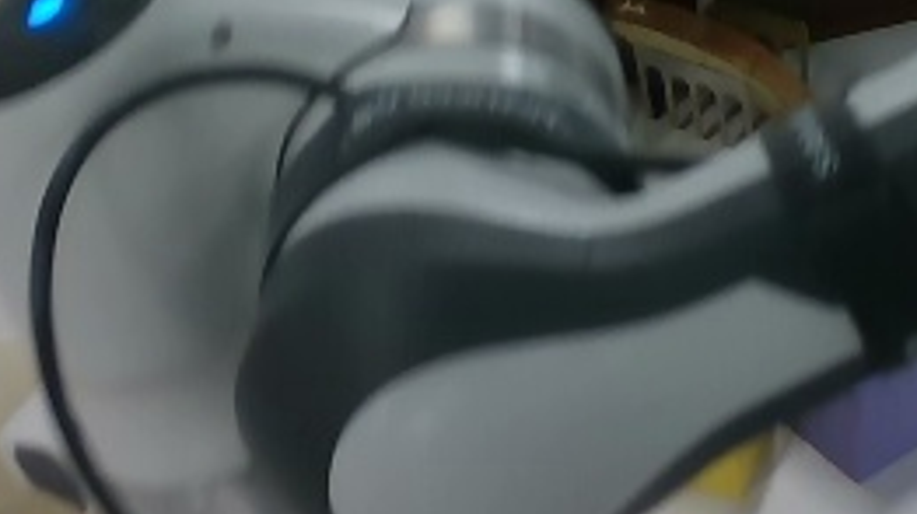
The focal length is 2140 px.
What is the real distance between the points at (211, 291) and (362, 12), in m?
0.082
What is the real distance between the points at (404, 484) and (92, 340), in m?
0.124
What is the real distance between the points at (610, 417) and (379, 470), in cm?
5.1
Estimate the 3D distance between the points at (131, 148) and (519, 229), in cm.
11.0
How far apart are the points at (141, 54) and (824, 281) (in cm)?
17.6
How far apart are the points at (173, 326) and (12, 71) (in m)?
0.079
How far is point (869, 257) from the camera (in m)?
0.463
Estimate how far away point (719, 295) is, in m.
0.461
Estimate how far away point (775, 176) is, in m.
0.464
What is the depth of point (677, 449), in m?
0.478
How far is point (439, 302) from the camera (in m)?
0.460
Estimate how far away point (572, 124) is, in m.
0.522
